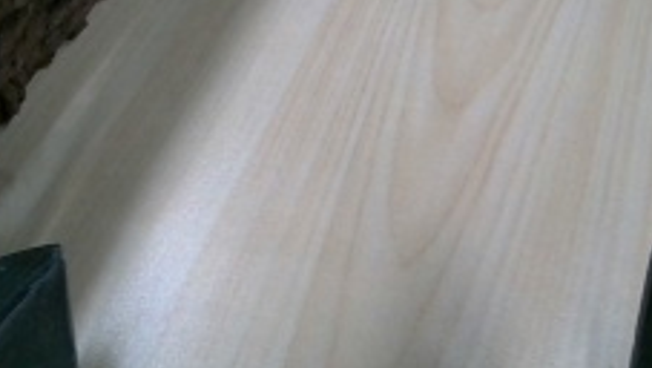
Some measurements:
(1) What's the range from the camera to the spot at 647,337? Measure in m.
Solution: about 0.087 m
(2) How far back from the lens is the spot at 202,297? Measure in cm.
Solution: about 11.1 cm
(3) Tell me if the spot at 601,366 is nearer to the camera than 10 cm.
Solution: no
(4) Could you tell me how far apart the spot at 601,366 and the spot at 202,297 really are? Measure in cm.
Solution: about 7.7 cm
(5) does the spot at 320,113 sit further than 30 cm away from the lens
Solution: no
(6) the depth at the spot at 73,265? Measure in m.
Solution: about 0.110 m
